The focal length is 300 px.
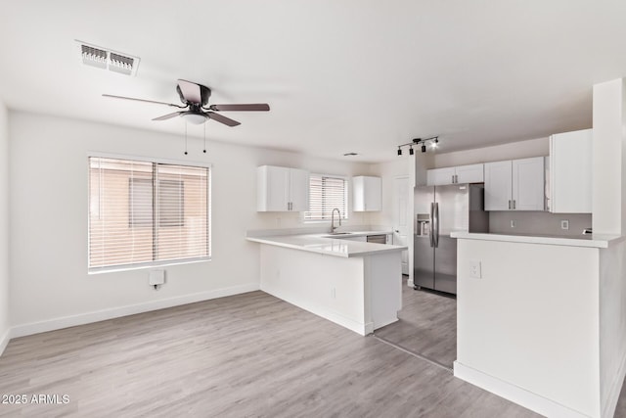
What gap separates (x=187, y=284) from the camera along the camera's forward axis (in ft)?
14.5

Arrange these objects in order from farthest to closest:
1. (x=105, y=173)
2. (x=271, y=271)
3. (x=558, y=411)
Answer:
1. (x=271, y=271)
2. (x=105, y=173)
3. (x=558, y=411)

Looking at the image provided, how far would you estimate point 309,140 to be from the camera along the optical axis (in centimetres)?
463

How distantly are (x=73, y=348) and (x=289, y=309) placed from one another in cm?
237

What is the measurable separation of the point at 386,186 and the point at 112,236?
206 inches

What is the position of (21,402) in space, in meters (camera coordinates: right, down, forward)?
(-2.12, 1.41, 2.15)

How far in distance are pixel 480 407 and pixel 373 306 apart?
1463mm

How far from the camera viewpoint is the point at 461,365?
2.43m

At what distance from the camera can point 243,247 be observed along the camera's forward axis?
5.01m

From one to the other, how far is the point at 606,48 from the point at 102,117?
4.74 m

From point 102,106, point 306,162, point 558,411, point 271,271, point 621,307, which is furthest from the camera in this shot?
point 306,162

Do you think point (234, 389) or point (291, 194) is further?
point (291, 194)

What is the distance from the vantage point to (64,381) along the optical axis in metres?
2.42

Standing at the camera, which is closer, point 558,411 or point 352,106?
point 558,411

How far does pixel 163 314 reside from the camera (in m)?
3.96

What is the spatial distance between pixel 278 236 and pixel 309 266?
1.43m

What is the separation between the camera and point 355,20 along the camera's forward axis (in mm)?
1703

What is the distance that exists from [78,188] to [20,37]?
2.18m

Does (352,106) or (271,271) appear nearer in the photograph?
(352,106)

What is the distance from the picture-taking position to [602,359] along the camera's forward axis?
186cm

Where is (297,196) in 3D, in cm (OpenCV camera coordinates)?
(-27, -23, 527)

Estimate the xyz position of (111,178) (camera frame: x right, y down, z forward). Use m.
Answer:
(-2.64, -0.40, 3.89)

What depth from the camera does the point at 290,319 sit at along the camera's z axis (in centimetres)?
375
